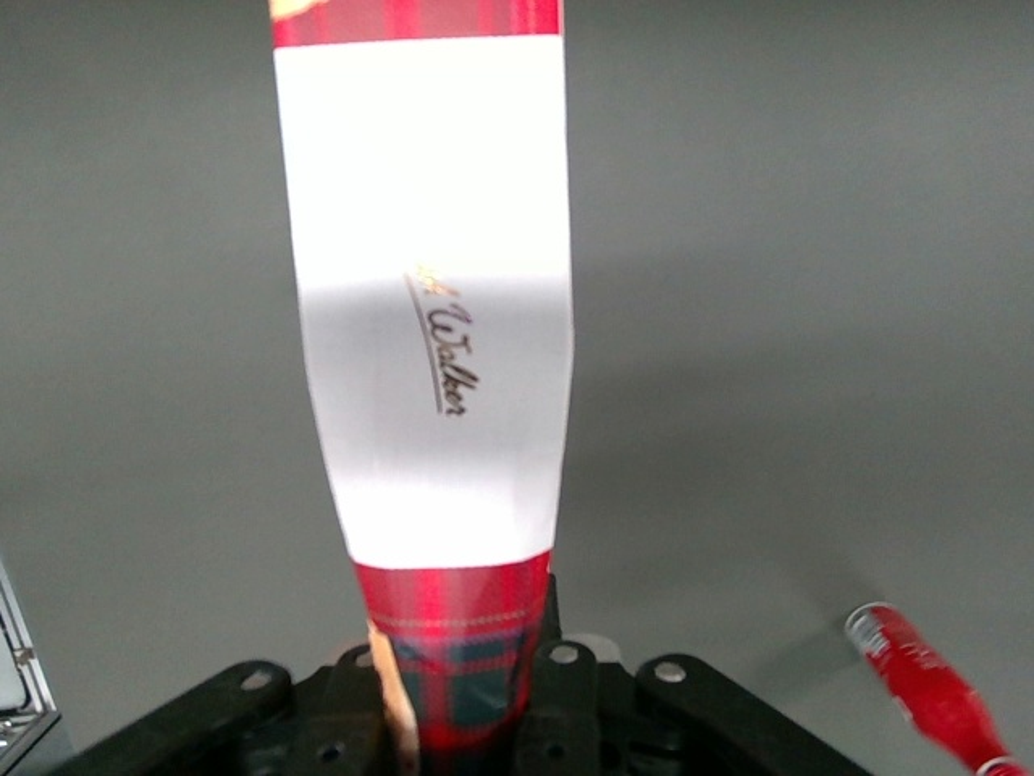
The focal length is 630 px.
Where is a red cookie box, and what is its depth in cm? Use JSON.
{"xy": [427, 324], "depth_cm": 9.6}
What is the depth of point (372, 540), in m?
0.101
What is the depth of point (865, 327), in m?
0.520
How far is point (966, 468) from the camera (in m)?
0.551
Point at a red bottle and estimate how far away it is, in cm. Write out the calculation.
Location: (929, 687)
Edge pixels: (910, 718), (962, 677)
Apparent size = sqrt((962 - 910)^2 + (718 - 677)^2) = 66 px
Physical size ≈ 5.0 cm
Distance from the camera = focal length * physical size / apparent size = 630 * 5.0 / 66 = 47.7 cm
